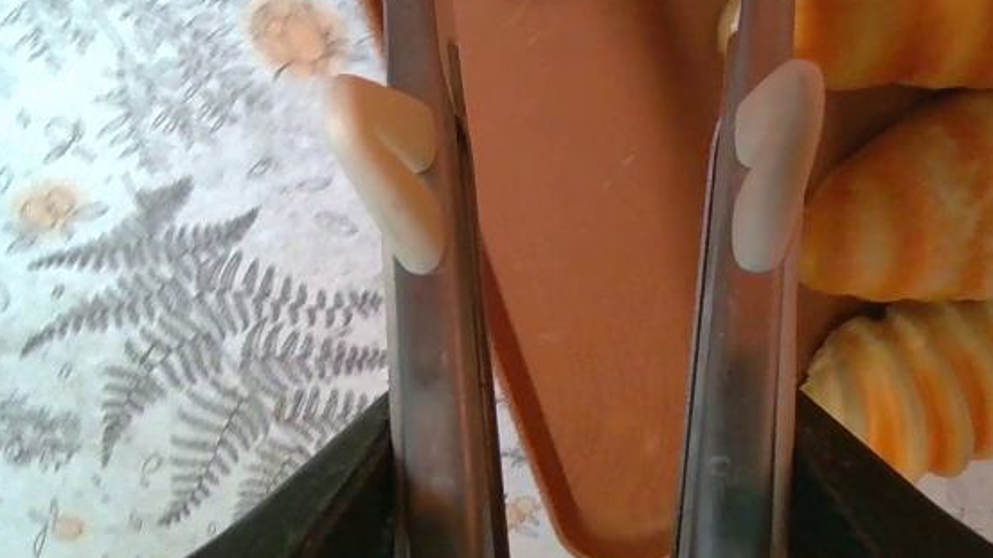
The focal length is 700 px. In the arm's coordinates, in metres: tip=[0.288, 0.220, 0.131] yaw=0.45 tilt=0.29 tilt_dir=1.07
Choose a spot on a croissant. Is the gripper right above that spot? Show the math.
Croissant: pixel (938, 386)
Where the gripper would land: (585, 415)
Offset right in the image ≈ 0.140 m
Offset up in the image ≈ -0.073 m (measured in the arm's xy plane; from this camera angle, the point appears above the landing spot)
Image right, in the arm's axes = (cos(yaw), sin(yaw)) = (cos(0.45), sin(0.45)) = (0.900, 0.435)
Image up, in the arm's axes = (-sin(yaw), cos(yaw)) = (-0.435, 0.900)
Move = offset right × image right + offset up × image up = 0.140 × (0.900, 0.435) + (-0.073) × (-0.435, 0.900) = (0.158, -0.005) m
Goal = tip + move = (0.288, 0.220) + (0.158, -0.005) = (0.446, 0.215) m
Distance to move = √(0.158² + (-0.005)²) = 0.158 m
Lined up (within 0.02 m)? 0.158 ≥ 0.02, so no
